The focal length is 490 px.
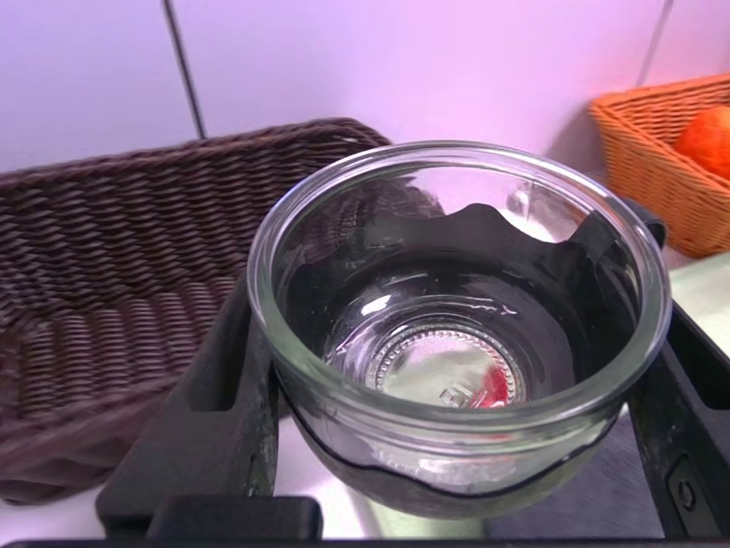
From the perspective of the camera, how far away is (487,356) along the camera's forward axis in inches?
5.14

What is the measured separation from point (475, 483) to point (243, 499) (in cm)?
3.9

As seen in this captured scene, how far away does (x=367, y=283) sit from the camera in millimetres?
136

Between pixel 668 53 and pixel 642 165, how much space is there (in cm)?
14.1

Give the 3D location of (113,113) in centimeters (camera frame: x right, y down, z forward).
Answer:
(-15.4, -9.9, 31.3)

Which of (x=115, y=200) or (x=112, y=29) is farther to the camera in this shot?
(x=115, y=200)

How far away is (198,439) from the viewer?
0.246ft

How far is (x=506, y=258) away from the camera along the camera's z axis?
130 millimetres

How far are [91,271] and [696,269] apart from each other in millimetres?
456

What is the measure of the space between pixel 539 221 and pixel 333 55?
0.263 m

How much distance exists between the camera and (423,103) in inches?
15.19

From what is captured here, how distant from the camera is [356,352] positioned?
0.131 meters

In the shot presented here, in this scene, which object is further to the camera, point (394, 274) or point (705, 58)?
point (705, 58)

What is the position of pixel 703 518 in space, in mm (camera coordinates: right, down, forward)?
(52, 38, 70)

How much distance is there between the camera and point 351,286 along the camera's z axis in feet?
0.438

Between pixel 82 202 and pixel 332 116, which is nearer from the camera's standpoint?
pixel 82 202

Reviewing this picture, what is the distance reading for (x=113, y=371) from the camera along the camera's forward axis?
0.321 m
